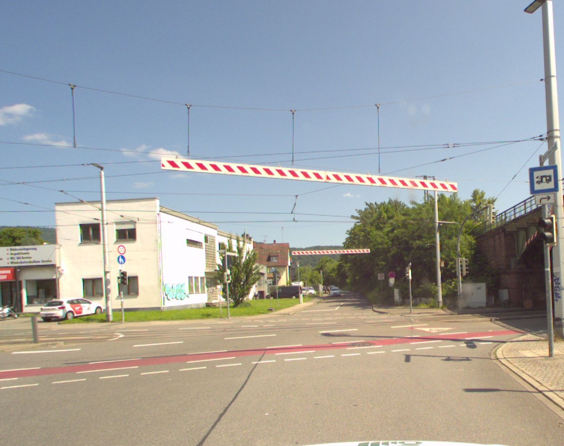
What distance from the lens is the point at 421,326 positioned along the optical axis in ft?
48.5

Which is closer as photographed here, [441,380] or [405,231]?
[441,380]

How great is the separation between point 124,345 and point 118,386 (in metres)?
7.32

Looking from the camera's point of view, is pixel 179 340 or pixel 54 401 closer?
pixel 54 401

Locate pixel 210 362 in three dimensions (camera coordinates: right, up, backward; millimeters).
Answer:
(-1554, -3170, -9492)

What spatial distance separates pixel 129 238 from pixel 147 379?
31465 mm

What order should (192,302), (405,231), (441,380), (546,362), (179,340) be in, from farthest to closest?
(192,302) > (405,231) > (179,340) > (546,362) > (441,380)

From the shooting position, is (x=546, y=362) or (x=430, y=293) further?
(x=430, y=293)

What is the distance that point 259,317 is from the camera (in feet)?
89.6

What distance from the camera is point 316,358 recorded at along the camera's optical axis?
29.8ft

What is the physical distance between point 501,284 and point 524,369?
2330 centimetres

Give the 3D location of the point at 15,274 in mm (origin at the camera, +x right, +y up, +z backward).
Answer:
(-19754, -4366, -36910)

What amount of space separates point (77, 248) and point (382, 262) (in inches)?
953

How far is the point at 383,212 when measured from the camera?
44.8 metres

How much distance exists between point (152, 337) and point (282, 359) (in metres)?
9.02

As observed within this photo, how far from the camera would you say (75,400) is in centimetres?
676

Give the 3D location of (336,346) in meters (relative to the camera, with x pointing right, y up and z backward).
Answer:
(1.57, -3.45, -11.06)

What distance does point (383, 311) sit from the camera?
2728cm

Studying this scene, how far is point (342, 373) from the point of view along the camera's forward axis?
23.7 ft

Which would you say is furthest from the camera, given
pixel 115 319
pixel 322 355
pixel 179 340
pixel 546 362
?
pixel 115 319

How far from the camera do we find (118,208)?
118 feet

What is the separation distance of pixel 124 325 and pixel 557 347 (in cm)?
2426

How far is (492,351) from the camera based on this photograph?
876cm
